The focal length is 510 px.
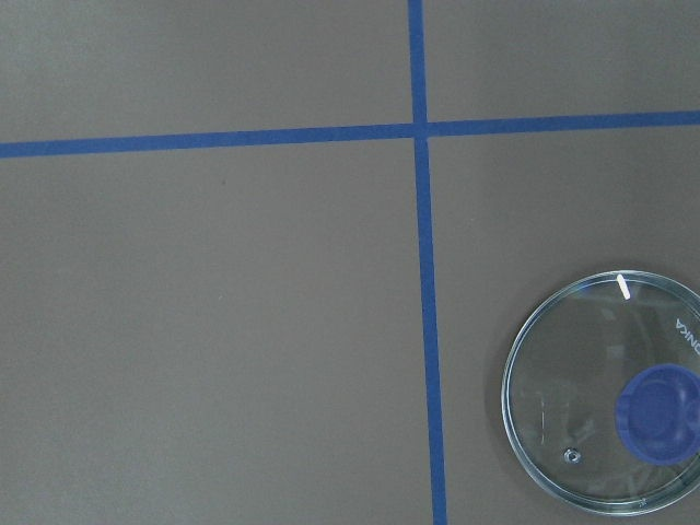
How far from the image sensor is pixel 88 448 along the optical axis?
36.0 centimetres

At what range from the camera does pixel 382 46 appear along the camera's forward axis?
358mm

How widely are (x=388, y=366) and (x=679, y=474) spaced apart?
0.23 m

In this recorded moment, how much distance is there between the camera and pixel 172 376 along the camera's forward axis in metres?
0.36

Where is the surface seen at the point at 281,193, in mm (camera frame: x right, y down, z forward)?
(-48, -51, 359)

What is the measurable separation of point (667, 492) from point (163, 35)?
19.09 inches

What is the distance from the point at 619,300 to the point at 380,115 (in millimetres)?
218

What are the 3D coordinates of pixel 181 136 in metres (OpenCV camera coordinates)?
(-0.119, -0.090, 0.356)

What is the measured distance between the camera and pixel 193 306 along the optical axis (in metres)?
0.36

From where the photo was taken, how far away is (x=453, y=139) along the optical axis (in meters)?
0.36

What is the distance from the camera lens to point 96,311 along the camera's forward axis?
1.174 feet

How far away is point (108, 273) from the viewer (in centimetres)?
35.7

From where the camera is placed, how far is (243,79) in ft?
1.17

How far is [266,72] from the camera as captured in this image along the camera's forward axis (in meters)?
0.36

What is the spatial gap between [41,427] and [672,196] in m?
0.48

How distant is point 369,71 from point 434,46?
0.164 feet

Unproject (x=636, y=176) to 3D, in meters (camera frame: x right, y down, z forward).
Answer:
(0.206, -0.064, 0.366)

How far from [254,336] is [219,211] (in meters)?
0.09
